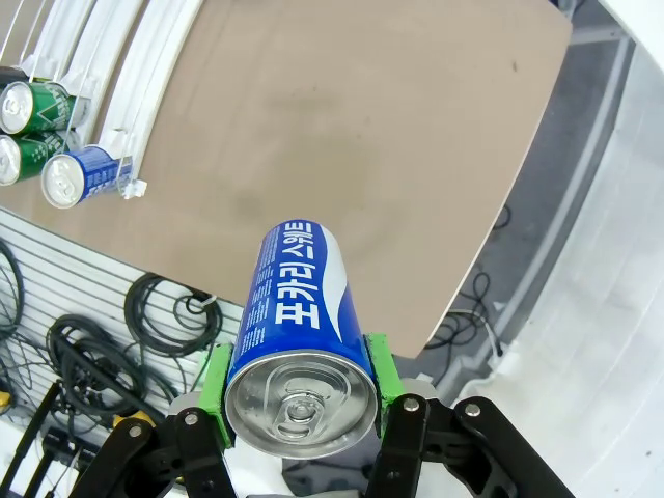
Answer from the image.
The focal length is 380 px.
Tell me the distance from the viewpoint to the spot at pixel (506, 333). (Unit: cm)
174.7

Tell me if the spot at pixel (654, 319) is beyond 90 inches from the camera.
no

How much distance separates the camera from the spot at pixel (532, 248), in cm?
161.5

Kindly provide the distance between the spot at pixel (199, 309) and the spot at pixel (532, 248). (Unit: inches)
60.9

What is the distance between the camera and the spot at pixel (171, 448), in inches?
3.4

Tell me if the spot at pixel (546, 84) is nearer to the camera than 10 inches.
no

